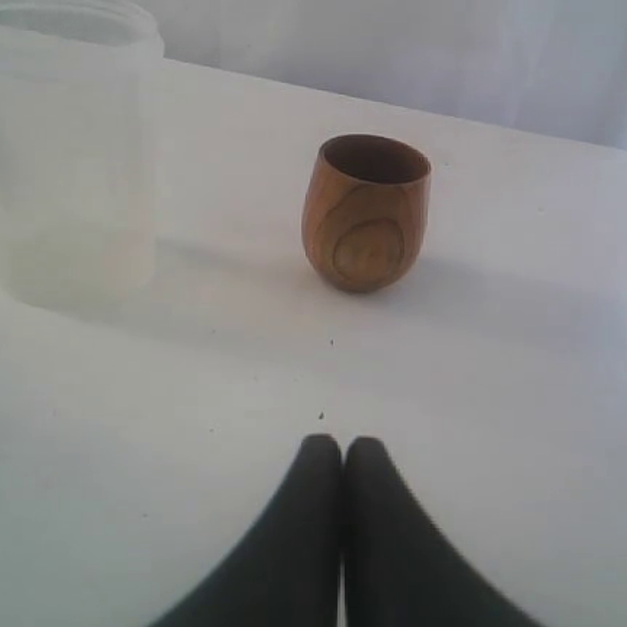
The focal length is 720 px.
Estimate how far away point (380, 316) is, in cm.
42.4
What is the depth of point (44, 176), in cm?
33.7
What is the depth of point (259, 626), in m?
0.066
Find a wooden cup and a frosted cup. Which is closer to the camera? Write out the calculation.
Wooden cup: at (364, 214), depth: about 39.1 cm
Frosted cup: at (51, 76), depth: about 30.5 cm
Comparison: 30.5 < 39.1
Closer: frosted cup
